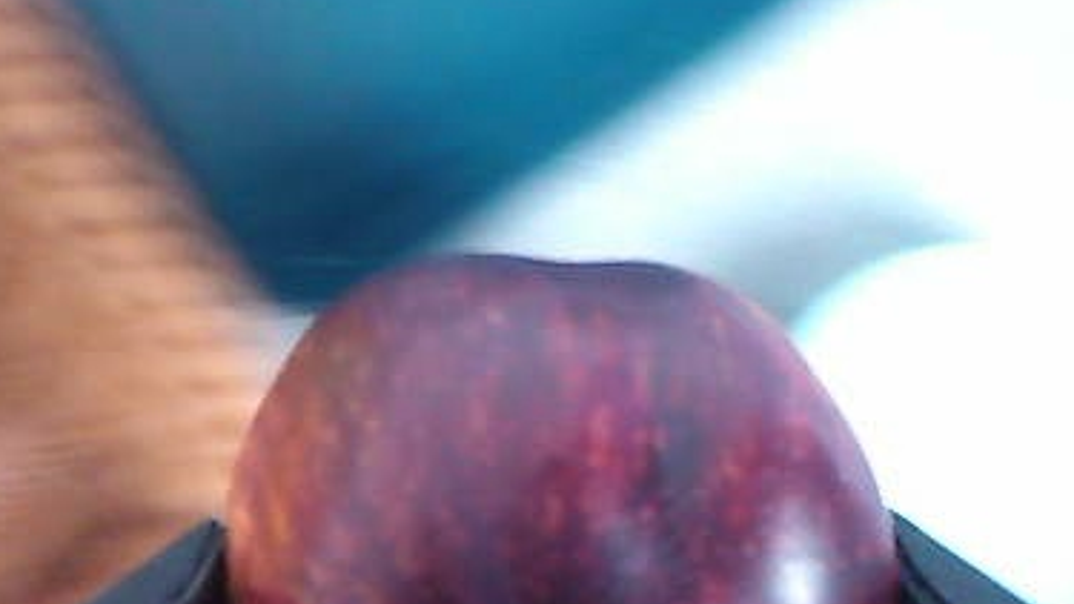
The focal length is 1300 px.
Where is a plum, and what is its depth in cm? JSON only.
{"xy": [562, 582], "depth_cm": 9.1}
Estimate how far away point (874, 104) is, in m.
0.36
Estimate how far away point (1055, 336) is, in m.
0.35
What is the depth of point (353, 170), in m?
0.32
